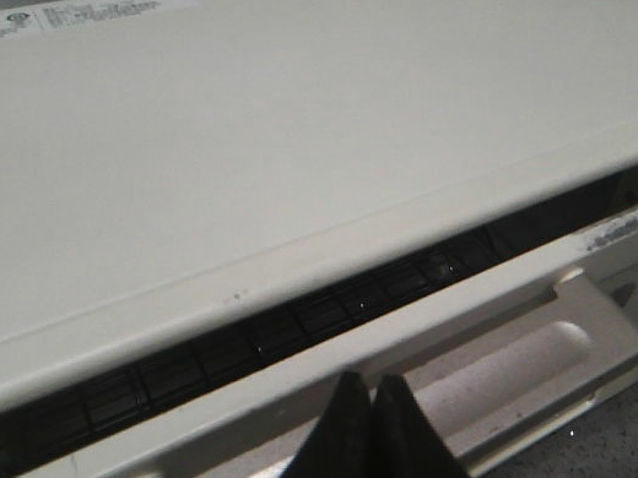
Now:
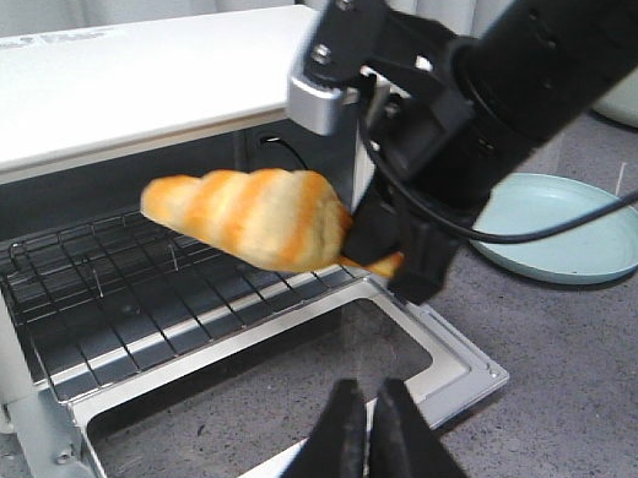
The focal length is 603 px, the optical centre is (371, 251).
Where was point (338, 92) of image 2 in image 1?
moved
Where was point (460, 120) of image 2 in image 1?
moved
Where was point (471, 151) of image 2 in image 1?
moved
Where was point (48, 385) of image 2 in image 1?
out of view
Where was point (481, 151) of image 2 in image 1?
moved
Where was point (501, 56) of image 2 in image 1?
moved
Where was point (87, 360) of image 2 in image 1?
out of view
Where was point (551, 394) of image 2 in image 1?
out of view
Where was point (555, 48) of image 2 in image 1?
moved
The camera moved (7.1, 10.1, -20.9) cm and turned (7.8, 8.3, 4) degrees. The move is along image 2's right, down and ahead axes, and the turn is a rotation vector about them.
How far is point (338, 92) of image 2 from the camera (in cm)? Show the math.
In image 1: it moved, so can't triangulate
Depth by eye ≈ 25.3 cm
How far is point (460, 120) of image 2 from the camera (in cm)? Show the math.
In image 1: it moved, so can't triangulate
Depth by eye ≈ 26.0 cm
